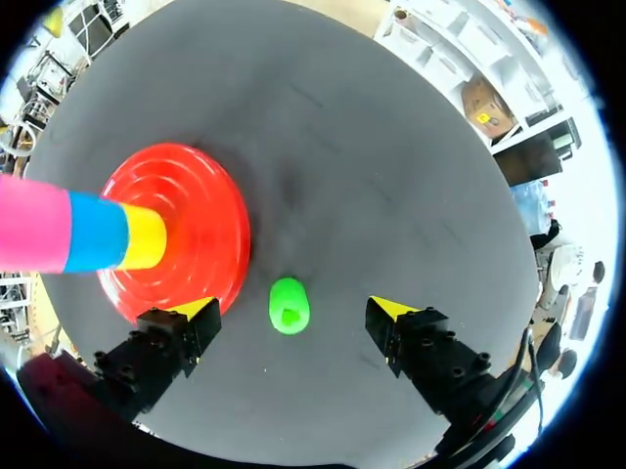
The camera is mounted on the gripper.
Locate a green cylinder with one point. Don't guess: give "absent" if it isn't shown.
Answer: <290, 306>
